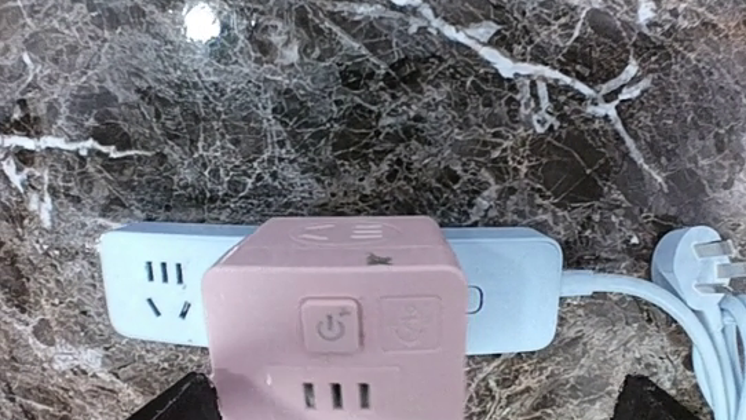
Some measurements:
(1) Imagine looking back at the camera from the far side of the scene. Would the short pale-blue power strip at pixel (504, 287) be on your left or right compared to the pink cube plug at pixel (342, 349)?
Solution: Left
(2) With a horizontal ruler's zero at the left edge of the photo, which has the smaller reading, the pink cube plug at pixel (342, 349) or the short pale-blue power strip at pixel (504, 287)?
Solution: The pink cube plug
